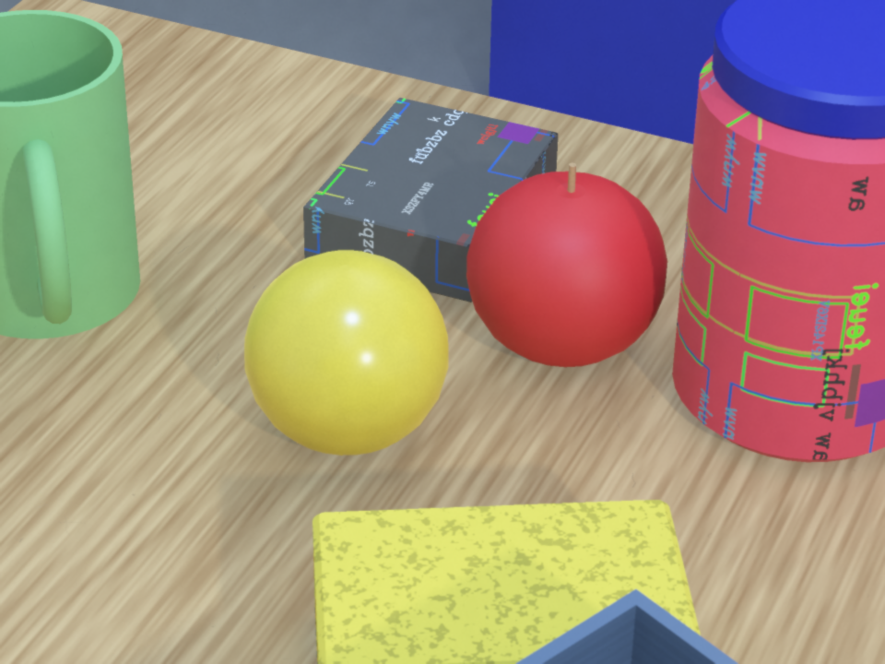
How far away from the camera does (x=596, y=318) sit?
74.1cm

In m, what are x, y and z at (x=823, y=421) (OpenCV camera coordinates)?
(0.123, 0.029, 0.719)

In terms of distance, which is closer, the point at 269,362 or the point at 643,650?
the point at 643,650

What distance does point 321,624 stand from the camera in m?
0.613

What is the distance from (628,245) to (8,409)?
0.216 meters

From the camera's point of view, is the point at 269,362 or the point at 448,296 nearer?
the point at 269,362

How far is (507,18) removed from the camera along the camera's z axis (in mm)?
2526

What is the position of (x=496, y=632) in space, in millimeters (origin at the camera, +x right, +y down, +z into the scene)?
(15, 82, 611)

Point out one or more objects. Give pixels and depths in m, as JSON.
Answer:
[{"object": "mug", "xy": [64, 177], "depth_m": 0.752}, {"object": "ball", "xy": [346, 352], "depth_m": 0.693}]

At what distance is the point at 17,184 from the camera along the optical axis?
749 mm

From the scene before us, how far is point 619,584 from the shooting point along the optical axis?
2.058 ft

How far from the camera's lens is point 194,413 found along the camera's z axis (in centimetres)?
75.3

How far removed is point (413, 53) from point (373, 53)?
49mm

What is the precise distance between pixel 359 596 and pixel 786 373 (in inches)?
6.71

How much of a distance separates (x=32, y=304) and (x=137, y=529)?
113mm

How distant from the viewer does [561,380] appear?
0.771 metres

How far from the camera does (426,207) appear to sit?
0.813m

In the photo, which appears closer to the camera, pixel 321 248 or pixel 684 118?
pixel 321 248
